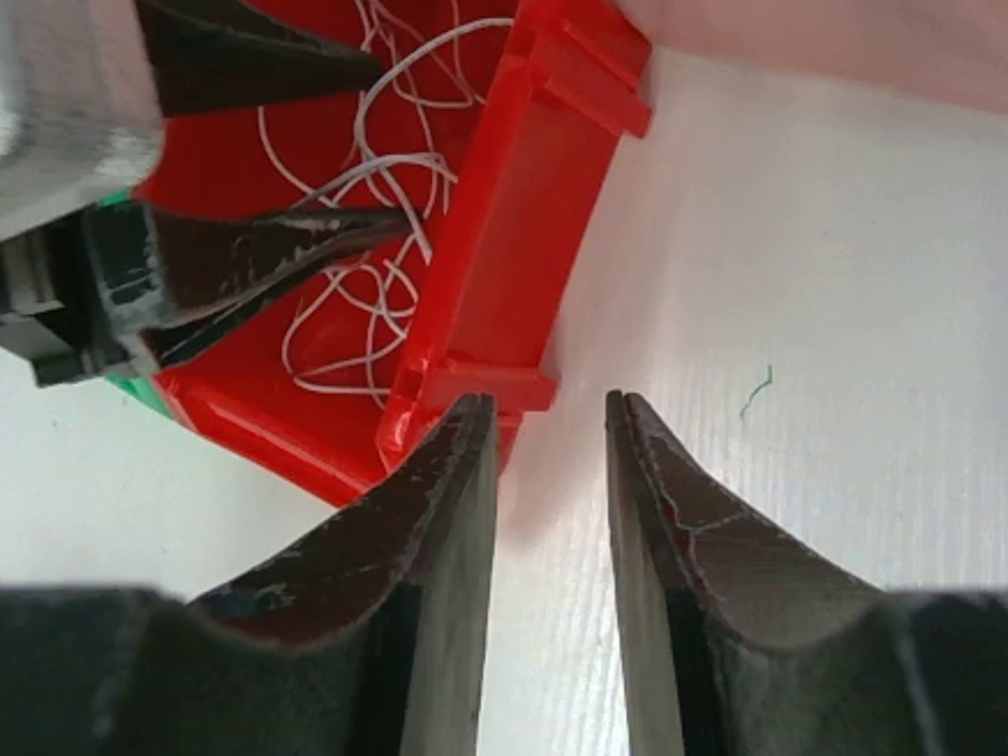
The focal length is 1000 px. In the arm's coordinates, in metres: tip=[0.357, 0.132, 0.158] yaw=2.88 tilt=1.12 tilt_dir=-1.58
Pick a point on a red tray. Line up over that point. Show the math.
Red tray: pixel (558, 68)
Going straight down, the gripper lands at: (792, 437)
Offset right in the picture ≈ -0.039 m
Offset up in the picture ≈ 0.091 m
Picture right, in the arm's axes = (cos(yaw), sin(yaw)) = (cos(2.88), sin(2.88)) = (-0.966, 0.259)
Picture up, in the arm's axes = (-sin(yaw), cos(yaw)) = (-0.259, -0.966)
Move = offset right × picture right + offset up × picture up = -0.039 × (-0.966, 0.259) + 0.091 × (-0.259, -0.966) = (0.014, -0.098) m
New position = tip + move = (0.357, 0.132) + (0.014, -0.098) = (0.371, 0.034) m
Length of the move = √(0.014² + (-0.098)²) = 0.099 m
Lined up before the move (within 0.02 m)? 0.099 ≥ 0.02, so no
